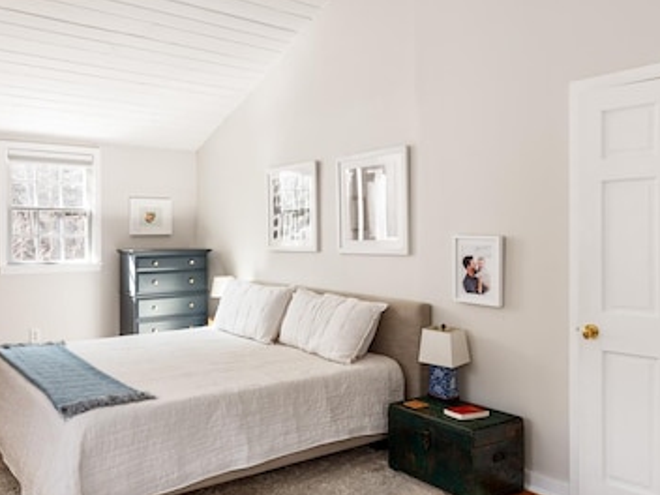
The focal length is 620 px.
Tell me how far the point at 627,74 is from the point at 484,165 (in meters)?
0.80

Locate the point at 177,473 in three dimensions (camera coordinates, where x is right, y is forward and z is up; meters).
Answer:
(-0.67, 2.69, -0.98)

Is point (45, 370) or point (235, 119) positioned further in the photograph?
point (235, 119)

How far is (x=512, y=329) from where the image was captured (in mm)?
3285

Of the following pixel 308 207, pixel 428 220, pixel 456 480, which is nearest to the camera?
pixel 456 480

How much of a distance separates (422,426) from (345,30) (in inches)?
101

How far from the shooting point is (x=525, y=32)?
3179 mm

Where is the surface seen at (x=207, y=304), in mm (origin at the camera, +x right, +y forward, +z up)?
(-1134, 5655, -523)

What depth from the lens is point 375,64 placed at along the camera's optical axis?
3.98 m

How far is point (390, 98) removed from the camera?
12.8 ft

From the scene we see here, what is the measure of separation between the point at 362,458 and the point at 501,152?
1844 mm

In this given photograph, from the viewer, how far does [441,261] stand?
143 inches

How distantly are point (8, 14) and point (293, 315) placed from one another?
8.41ft

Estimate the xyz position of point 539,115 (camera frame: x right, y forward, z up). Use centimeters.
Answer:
(101, 314, 65)

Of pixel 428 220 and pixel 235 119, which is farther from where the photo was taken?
pixel 235 119

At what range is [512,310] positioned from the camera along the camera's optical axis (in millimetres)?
3281

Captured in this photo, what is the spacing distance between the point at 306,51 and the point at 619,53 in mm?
2291

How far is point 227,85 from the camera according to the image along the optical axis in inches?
197

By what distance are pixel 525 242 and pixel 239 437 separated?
1.70m

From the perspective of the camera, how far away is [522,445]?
322 centimetres

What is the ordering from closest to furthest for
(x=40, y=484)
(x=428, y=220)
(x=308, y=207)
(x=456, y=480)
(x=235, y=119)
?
1. (x=40, y=484)
2. (x=456, y=480)
3. (x=428, y=220)
4. (x=308, y=207)
5. (x=235, y=119)

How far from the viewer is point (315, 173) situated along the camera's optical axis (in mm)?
4469

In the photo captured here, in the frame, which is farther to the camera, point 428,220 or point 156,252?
point 156,252
